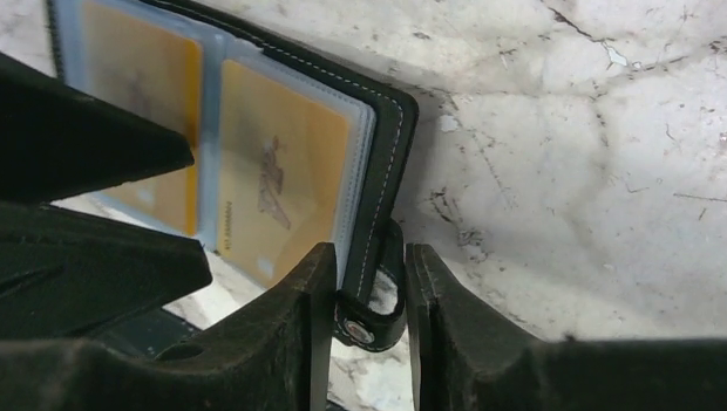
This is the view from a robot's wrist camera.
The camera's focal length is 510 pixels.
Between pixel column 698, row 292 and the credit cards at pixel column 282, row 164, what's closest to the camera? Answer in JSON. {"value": "pixel column 698, row 292"}
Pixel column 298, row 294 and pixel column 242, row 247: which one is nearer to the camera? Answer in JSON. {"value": "pixel column 298, row 294"}
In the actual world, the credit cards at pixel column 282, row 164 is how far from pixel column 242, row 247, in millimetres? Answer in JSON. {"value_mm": 47}
